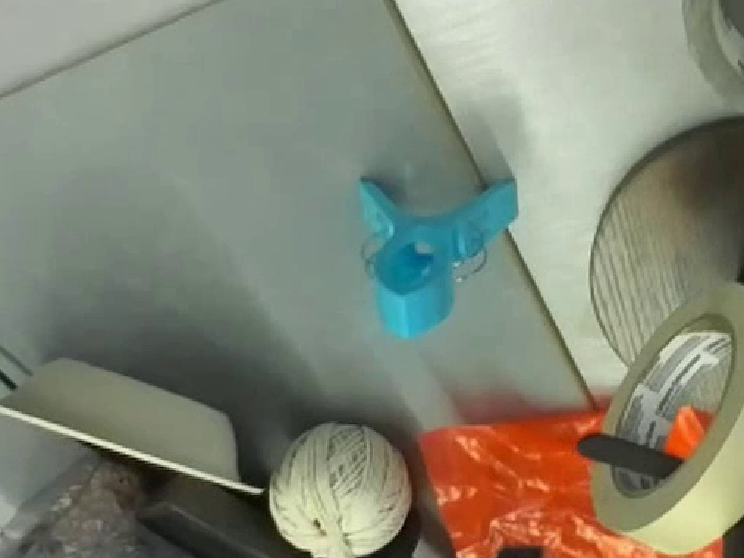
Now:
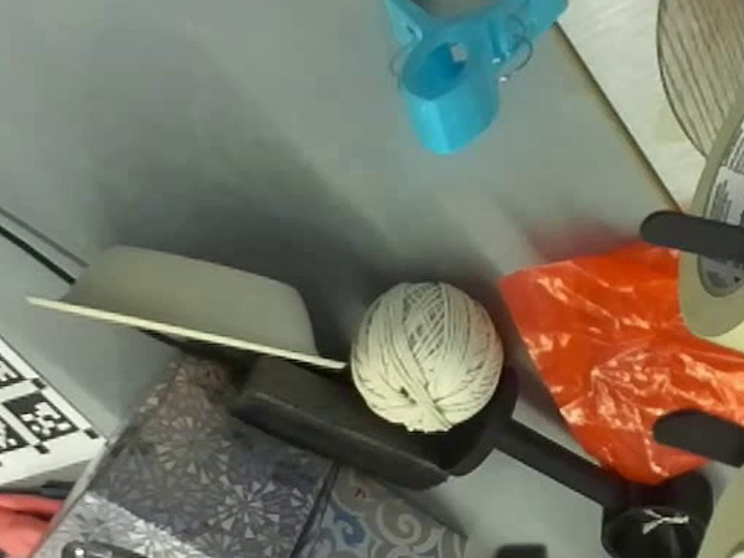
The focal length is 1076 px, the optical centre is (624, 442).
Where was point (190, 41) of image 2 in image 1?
[171, 190]
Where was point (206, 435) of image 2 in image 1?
[112, 539]
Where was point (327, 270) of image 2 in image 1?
[256, 400]
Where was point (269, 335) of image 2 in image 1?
[196, 458]
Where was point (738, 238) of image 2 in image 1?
[653, 458]
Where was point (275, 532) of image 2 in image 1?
out of view
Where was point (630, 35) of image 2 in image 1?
[568, 248]
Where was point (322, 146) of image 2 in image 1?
[275, 294]
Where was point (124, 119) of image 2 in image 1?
[91, 244]
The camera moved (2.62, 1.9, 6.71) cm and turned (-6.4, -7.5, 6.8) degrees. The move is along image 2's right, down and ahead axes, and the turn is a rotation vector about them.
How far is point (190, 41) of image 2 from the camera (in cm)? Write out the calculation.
In image 1: (171, 190)
Lens distortion: small
Without the rotation = (171, 190) rotated by (6.4, 7.5, -6.8) degrees = (286, 122)
Disparity in x = 286 − 190 = 96 px
Pixels from centre = 286 − 624 = -338 px
Depth = (focal length × move right − pixels from centre × move ahead) / disparity = (1076 × 2.62 − (-338) × 6.71) / 96 = (2819.12 − (-2267.98)) / 96 = 5087.1 / 96 = 53.0 cm
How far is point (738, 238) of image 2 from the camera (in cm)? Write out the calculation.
In image 1: (653, 458)
Lens distortion: small
Without the rotation = (653, 458) rotated by (6.4, 7.5, -6.8) degrees = (790, 325)
Disparity in y = 325 − 238 = 87 px
Pixels from centre = 325 − 442 = -117 px
Depth = (focal length × move down − pixels from centre × move ahead) / disparity = (1076 × 1.9 − (-117) × 6.71) / 87 = (2044.4 − (-785.07)) / 87 = 2829.47 / 87 = 32.5 cm
